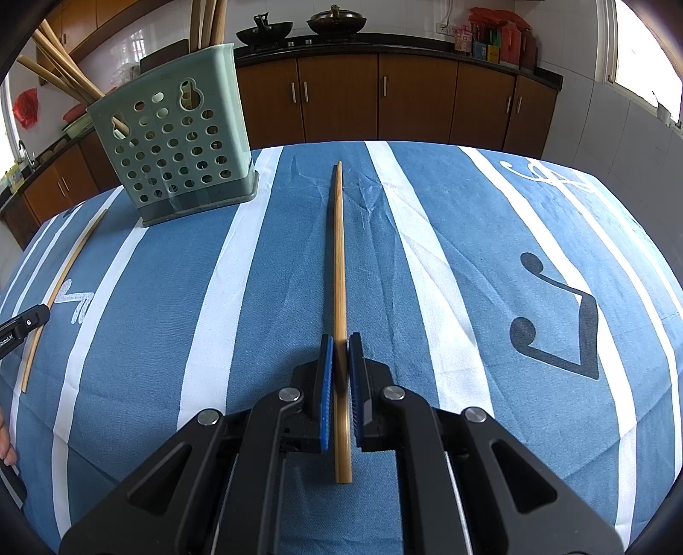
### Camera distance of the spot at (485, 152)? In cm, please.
30.0 cm

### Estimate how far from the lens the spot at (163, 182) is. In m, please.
0.186 m

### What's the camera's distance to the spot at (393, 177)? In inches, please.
9.4 in

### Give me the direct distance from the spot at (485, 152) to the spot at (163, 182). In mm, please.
390 mm

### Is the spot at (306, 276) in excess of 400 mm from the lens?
No

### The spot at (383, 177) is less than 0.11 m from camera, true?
No

